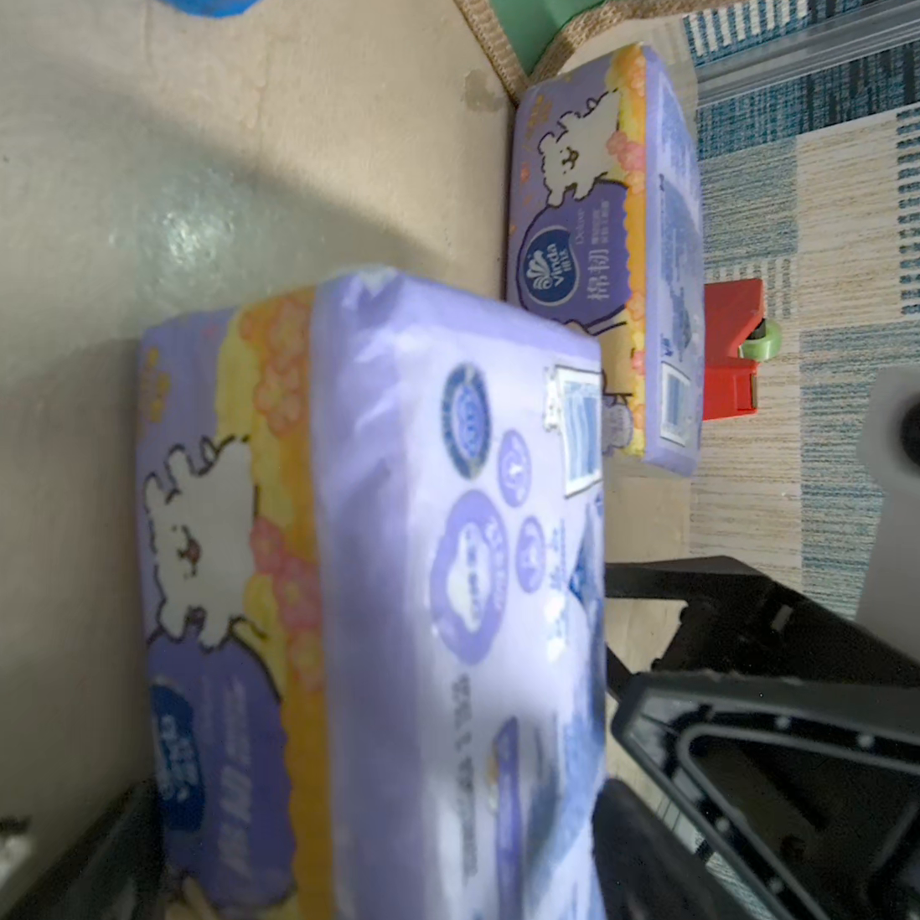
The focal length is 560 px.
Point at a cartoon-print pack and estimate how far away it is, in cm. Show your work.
Location: (606, 224)
Edge pixels: (602, 59), (606, 448)
Span in the image = √((606 − 602)² + (448 − 59)²) = 389 px
Real span ≈ 12.1 cm
Depth = focal length × real span / span in the image = 560 × 12.1 / 389 = 17.4 cm
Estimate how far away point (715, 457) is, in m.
0.63
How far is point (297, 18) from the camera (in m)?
0.12
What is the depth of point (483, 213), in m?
0.19
